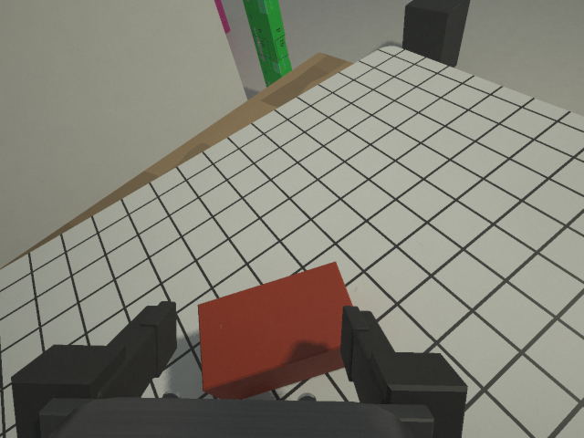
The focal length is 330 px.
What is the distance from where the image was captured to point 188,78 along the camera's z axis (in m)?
0.604

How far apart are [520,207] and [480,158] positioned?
0.183ft

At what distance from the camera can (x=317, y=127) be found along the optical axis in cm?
34.2

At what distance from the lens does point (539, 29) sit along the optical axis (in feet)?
5.812

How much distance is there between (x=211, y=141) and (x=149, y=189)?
0.084m

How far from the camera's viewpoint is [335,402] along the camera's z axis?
0.253 feet

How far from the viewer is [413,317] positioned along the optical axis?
0.209m

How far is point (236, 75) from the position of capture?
2.191ft

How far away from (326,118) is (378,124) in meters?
0.056

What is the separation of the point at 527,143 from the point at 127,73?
0.557m

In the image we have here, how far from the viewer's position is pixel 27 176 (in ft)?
1.677

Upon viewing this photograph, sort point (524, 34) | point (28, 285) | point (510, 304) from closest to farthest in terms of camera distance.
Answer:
point (510, 304) < point (28, 285) < point (524, 34)

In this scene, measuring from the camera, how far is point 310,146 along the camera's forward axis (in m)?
0.326

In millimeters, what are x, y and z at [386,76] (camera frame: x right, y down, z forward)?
(107, -162, 373)

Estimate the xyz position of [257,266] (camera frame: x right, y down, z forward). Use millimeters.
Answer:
(-26, 37, 254)

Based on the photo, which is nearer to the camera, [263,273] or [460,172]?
[263,273]

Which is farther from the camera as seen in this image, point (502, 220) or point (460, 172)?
point (460, 172)
